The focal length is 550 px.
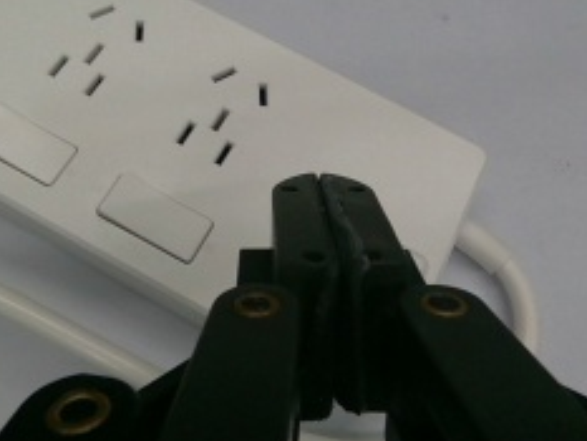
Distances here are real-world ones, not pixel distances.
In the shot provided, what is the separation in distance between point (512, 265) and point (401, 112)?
59 mm

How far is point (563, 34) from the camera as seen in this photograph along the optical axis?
8.74 inches

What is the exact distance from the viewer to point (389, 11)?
0.215 meters

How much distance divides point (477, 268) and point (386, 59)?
8.5 centimetres

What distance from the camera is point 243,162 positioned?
0.158 m

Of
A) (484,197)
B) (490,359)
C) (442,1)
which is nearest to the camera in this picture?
(490,359)

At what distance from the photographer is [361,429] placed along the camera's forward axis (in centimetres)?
16.0

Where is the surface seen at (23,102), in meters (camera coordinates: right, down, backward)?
(-0.078, -0.034, -0.156)

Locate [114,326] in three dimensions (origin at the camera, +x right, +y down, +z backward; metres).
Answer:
(-0.053, 0.031, -0.161)

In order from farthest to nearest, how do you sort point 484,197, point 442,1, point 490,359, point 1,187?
point 442,1
point 484,197
point 1,187
point 490,359

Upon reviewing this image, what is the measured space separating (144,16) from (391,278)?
133 mm

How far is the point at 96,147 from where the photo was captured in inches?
6.05

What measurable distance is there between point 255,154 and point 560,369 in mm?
116

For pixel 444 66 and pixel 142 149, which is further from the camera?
pixel 444 66

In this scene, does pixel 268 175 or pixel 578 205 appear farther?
pixel 578 205

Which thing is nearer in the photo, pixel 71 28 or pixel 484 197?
pixel 71 28

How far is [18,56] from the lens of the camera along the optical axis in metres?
0.161

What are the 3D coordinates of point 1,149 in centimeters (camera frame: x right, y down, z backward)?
(-8.1, -2.0, -14.9)

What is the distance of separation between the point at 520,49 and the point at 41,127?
0.178 m

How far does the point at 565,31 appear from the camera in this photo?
22.3 cm

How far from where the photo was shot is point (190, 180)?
0.154m

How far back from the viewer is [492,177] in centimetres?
19.5

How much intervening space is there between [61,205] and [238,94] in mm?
60
